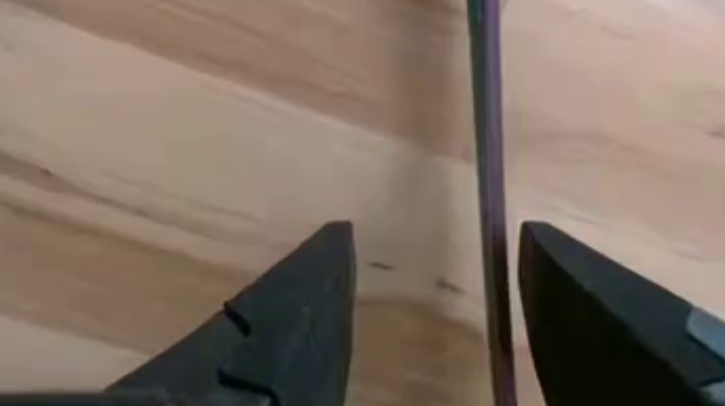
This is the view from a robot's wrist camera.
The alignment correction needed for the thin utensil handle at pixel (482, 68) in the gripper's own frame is 0.8 centimetres to the right and 2.3 centimetres up.
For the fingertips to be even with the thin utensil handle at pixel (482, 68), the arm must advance 2.4 centimetres.
